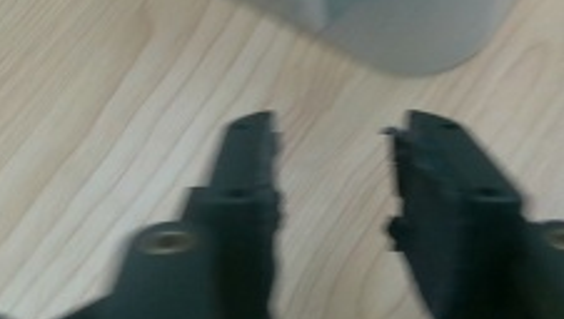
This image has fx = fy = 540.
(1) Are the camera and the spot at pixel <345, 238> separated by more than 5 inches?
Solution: Yep.
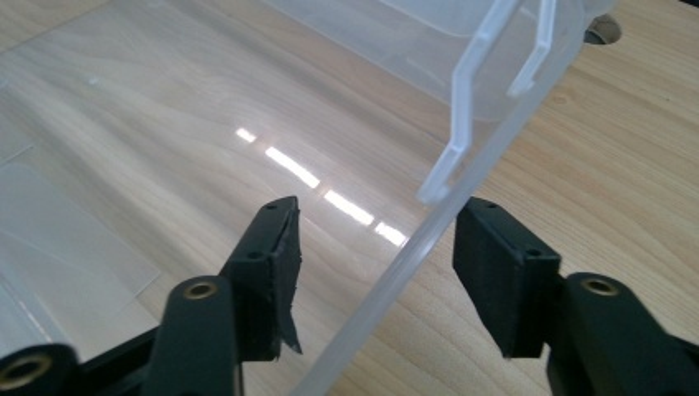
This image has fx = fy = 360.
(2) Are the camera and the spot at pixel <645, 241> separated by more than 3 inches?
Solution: Yep.
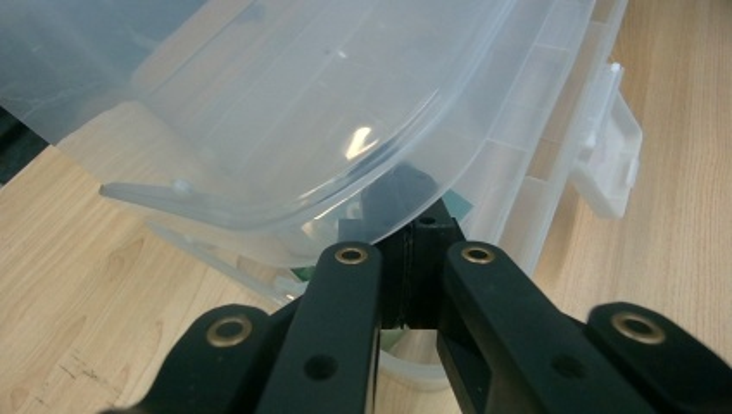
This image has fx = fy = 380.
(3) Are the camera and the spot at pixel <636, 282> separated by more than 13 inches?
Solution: Nope.
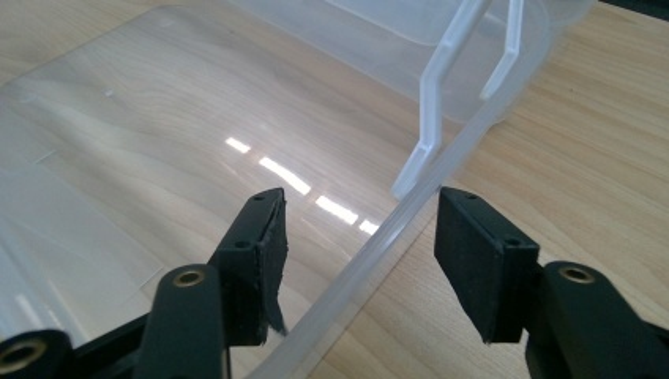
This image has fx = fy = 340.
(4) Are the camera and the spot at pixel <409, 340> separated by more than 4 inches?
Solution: Yep.
